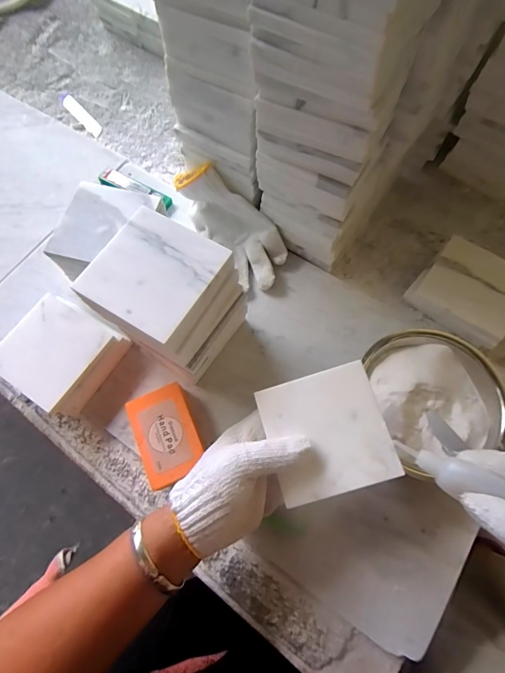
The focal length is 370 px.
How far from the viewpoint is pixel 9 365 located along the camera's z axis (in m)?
0.407

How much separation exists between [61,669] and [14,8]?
986 mm

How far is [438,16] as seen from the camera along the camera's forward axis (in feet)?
0.929

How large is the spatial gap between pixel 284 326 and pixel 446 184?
32.6 centimetres

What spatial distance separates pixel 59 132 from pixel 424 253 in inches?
23.16

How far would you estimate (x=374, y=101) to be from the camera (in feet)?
0.872

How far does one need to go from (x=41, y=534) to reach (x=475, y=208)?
4.515 ft

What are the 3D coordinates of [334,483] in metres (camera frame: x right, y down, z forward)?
(0.068, 0.122, 0.307)

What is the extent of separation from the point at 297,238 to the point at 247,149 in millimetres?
128

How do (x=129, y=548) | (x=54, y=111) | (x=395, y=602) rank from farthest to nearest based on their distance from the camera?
(x=54, y=111) → (x=395, y=602) → (x=129, y=548)

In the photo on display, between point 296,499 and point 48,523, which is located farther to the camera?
point 48,523

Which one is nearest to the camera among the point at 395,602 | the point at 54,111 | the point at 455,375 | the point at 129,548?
the point at 129,548

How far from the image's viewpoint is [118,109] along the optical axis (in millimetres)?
612

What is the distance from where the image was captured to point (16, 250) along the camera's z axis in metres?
0.507

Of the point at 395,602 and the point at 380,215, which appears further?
the point at 380,215

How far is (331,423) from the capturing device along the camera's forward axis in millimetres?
321

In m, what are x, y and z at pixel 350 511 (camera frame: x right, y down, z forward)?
(0.097, 0.172, 0.367)

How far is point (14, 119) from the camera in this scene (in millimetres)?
602

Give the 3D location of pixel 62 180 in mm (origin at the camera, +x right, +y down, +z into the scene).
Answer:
(-277, -227, 543)

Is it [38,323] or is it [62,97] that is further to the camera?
[62,97]

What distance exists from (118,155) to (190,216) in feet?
0.613

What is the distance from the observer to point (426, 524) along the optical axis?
1.213 feet

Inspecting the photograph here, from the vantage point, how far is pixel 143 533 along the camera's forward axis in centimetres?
29.9
